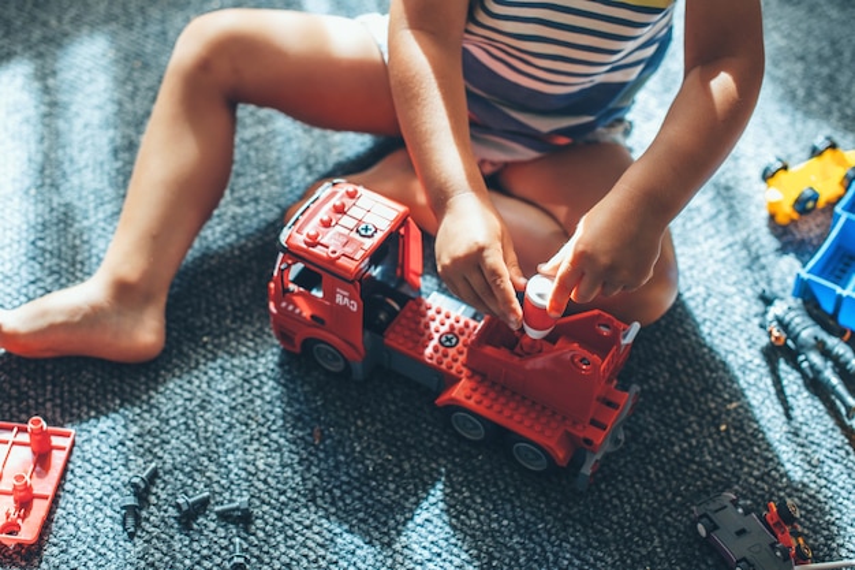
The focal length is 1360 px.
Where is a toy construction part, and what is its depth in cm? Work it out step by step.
Pixel: (537, 306)
Edge pixels: (537, 338), (538, 274)
Span in the image = √((538 − 537)² + (338 − 274)²) = 64 px
Actual span ≈ 4.0 cm
Depth = focal length × actual span / span in the image = 1360 × 4.0 / 64 = 85.0 cm
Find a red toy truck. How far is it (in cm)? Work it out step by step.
Pixel: (445, 336)
Edge pixels: (279, 243), (620, 435)
Span in the image = √((620 − 279)² + (435 − 243)²) = 391 px
Actual span ≈ 26.6 cm
Depth = focal length × actual span / span in the image = 1360 × 26.6 / 391 = 92.5 cm
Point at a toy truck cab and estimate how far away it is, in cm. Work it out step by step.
Pixel: (343, 274)
Edge pixels: (312, 356), (373, 193)
Span in the image = √((373 − 312)² + (356 − 193)²) = 174 px
Actual span ≈ 12.0 cm
Depth = focal length × actual span / span in the image = 1360 × 12.0 / 174 = 93.8 cm
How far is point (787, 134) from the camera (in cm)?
116.6
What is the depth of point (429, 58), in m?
0.888
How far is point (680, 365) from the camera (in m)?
1.012
